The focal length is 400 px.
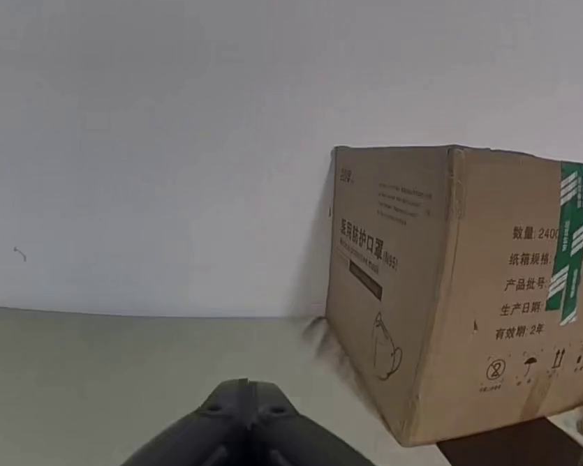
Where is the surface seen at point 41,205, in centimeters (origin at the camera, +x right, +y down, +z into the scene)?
(-70.8, -7.5, 97.8)

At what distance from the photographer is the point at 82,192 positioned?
1.00 metres

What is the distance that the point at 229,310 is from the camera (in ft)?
3.74

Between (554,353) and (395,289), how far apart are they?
33.8 centimetres

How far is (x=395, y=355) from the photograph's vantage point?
0.69 m

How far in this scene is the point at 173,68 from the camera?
98.1 cm

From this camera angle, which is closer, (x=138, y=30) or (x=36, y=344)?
(x=36, y=344)

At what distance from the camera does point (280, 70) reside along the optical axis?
1036 millimetres

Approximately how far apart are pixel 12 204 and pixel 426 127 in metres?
1.25

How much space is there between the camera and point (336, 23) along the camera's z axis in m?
1.03

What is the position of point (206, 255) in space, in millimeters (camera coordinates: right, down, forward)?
(-238, 65, 1097)

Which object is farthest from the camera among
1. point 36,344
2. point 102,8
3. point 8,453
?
point 102,8

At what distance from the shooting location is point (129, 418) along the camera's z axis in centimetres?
61.1

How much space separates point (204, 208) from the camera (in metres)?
1.07

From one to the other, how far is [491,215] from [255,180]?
681 mm

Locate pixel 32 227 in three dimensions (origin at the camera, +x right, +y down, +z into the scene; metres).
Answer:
(-0.744, -0.010, 0.983)

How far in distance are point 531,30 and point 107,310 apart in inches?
66.39

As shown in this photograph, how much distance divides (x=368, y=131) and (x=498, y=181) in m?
0.62

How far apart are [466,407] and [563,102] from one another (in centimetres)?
119.8

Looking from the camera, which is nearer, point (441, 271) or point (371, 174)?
point (441, 271)

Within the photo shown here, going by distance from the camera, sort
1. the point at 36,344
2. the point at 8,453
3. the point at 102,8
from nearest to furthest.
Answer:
the point at 8,453
the point at 36,344
the point at 102,8

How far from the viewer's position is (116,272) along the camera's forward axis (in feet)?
3.46

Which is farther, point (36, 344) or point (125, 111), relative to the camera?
point (125, 111)
